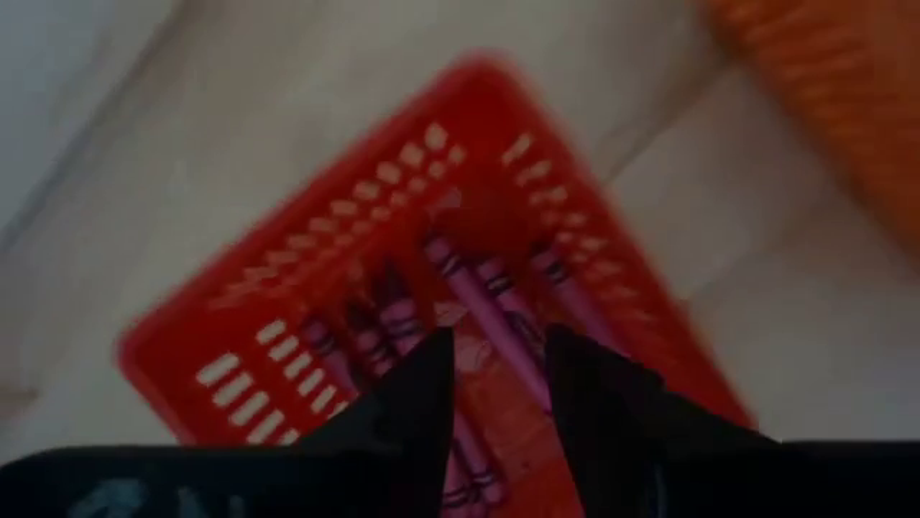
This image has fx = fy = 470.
Q1. How far is the red tray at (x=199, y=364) from the end of the gripper fingers, in millimeters?
A1. 81 millimeters

Q2. How far is the purple crayon at (x=467, y=288) from the end of the gripper fingers, in millimeters?
A2. 45 millimeters

Q3. How far is the maroon-purple crayon at (x=493, y=272) from the end of the gripper fingers, in millimeters?
A3. 44 millimeters

